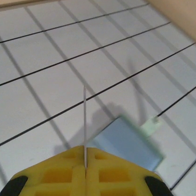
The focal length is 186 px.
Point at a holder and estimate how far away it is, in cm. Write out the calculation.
Pixel: (128, 145)
Endpoints: (102, 130), (160, 152)
Span in pixels = √((160 - 102)² + (152 - 130)²) = 62 px
Physical span ≈ 10.9 cm
Distance = focal length × physical span / span in pixels = 186 × 10.9 / 62 = 32.7 cm
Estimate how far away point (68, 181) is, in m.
0.071
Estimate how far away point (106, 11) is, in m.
0.541
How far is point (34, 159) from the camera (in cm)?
27.4
